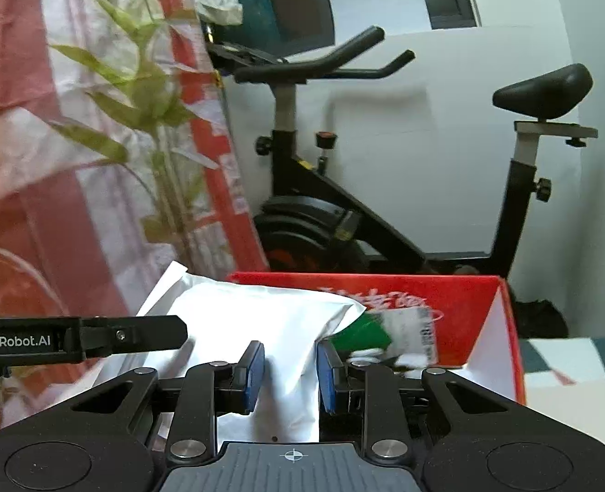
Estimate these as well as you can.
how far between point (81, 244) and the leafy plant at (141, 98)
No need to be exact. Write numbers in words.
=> Two hundred ninety millimetres
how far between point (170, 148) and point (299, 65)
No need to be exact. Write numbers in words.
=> Two hundred ninety-one millimetres
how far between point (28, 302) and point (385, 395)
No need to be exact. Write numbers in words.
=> Five hundred sixteen millimetres
